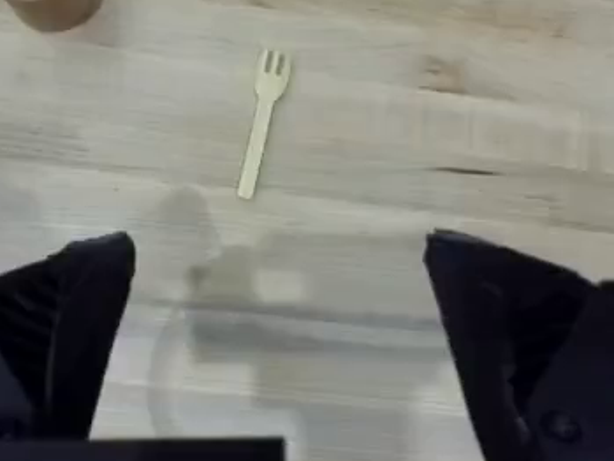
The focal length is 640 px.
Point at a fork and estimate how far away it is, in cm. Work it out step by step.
Pixel: (273, 73)
Opposite edges: (253, 196), (277, 52)
Span in the image = sqrt((277 - 253)^2 + (196 - 52)^2) = 146 px
True span: about 10.8 cm
Depth = focal length * true span / span in the image = 640 * 10.8 / 146 = 47.3 cm
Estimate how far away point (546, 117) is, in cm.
49.2
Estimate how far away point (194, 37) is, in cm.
47.3
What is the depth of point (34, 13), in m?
0.431
